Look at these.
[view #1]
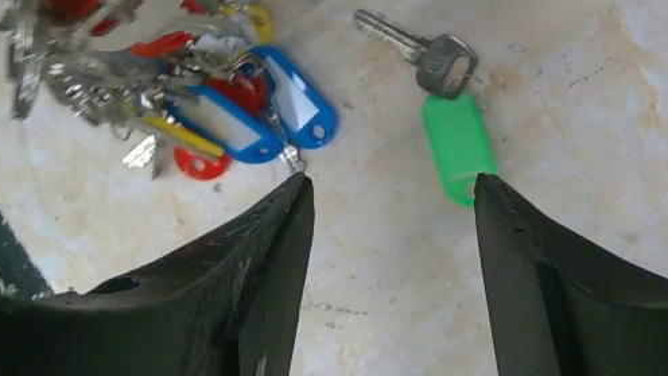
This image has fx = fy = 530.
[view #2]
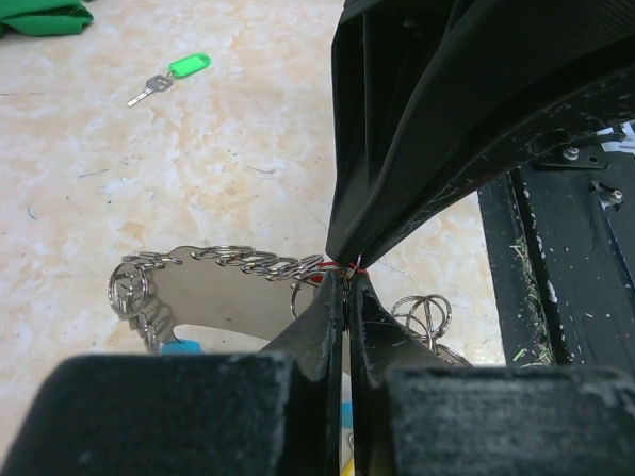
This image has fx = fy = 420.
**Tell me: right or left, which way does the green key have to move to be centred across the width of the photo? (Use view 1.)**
left

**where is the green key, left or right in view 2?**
left

